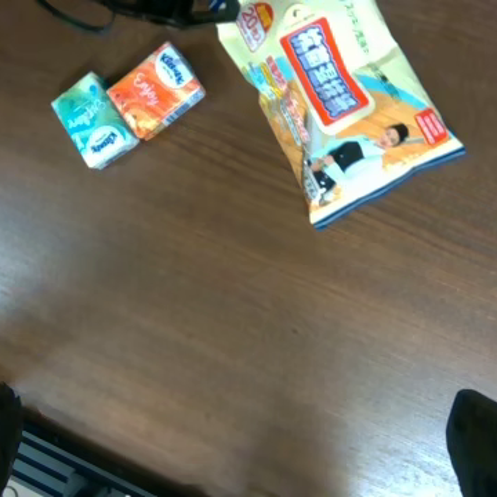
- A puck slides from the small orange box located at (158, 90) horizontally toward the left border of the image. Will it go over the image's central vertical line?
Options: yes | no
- no
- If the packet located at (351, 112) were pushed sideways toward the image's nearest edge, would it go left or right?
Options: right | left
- right
